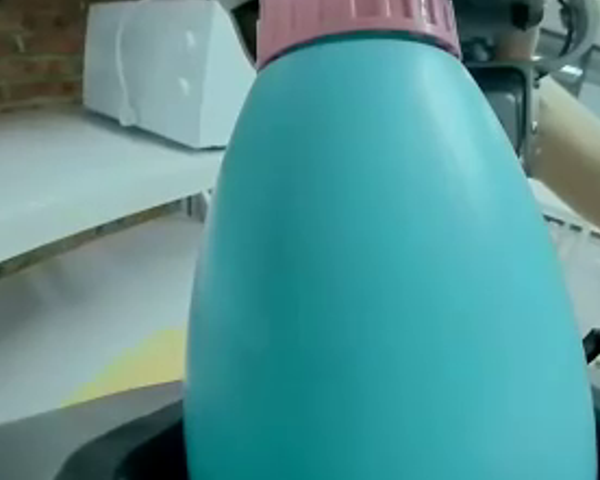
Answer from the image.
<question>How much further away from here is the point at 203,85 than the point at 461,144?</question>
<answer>It's 18.2 inches deeper.</answer>
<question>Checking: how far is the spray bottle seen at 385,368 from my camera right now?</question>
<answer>About 1.9 inches.</answer>
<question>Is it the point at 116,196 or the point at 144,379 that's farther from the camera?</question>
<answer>The point at 144,379 is the more distant one.</answer>
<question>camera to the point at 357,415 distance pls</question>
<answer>That's 1.9 inches.</answer>
